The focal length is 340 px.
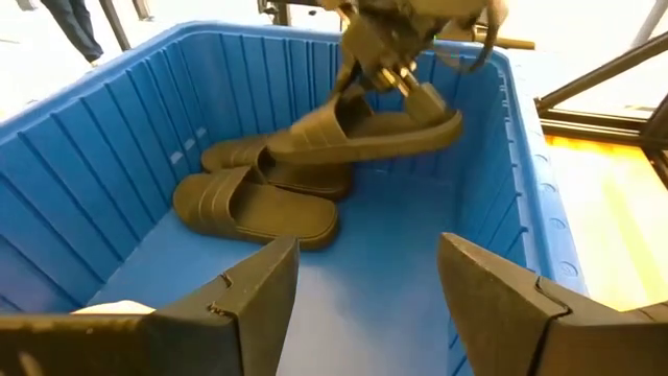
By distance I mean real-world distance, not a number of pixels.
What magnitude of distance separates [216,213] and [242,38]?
22.8cm

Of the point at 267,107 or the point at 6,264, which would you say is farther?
the point at 267,107

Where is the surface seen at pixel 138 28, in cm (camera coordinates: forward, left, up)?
(308.1, 183.4, 150.3)

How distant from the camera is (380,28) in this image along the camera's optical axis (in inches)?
11.67

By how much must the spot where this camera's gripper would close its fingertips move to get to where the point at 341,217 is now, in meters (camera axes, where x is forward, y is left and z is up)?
(0.352, 0.004, -0.017)

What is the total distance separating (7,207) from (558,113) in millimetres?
802

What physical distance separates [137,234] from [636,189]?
72.3 cm

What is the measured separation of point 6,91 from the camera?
247.8 cm

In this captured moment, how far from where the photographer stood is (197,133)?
50.2cm

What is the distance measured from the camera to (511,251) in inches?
8.22

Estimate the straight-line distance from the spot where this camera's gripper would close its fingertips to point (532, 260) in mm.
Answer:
122

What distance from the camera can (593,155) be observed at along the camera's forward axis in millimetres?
582

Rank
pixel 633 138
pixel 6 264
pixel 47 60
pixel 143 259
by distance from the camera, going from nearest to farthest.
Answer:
pixel 6 264 → pixel 143 259 → pixel 633 138 → pixel 47 60

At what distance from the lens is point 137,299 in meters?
0.376

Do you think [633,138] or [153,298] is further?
[633,138]

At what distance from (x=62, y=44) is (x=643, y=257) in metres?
4.279

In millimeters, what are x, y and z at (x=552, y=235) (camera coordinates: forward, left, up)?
(181, -117, -24)

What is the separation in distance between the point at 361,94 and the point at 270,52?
14.5 centimetres

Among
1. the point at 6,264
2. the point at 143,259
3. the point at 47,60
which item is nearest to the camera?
the point at 6,264

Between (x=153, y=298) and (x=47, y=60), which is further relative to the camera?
(x=47, y=60)

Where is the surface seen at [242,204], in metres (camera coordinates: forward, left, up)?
(0.439, 0.123, -0.016)

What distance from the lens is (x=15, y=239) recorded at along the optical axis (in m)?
0.289

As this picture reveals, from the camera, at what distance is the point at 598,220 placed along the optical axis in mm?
470

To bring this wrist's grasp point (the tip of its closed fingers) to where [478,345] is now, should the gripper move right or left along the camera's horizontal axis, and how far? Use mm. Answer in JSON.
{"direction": "right", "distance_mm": 24}

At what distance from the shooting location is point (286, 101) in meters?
0.480

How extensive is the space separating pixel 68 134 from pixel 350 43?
0.915ft

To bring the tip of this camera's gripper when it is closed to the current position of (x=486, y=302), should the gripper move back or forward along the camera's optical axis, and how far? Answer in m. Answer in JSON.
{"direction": "back", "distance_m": 0.033}
